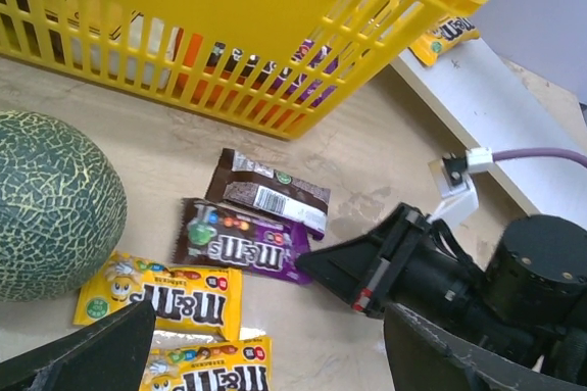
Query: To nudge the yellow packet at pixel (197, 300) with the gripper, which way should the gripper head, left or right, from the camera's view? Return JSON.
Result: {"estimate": "left"}
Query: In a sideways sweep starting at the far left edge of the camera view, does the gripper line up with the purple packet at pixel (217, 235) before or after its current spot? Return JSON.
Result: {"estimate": "before"}
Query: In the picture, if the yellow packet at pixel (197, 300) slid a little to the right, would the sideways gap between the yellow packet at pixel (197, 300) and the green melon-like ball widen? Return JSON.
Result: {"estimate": "yes"}
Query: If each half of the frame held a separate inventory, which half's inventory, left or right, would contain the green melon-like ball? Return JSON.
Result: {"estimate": "left"}
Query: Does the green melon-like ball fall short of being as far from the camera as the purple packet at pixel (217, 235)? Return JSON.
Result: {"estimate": "yes"}
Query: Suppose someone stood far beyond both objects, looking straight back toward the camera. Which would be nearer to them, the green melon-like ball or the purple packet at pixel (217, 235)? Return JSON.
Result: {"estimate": "the purple packet"}
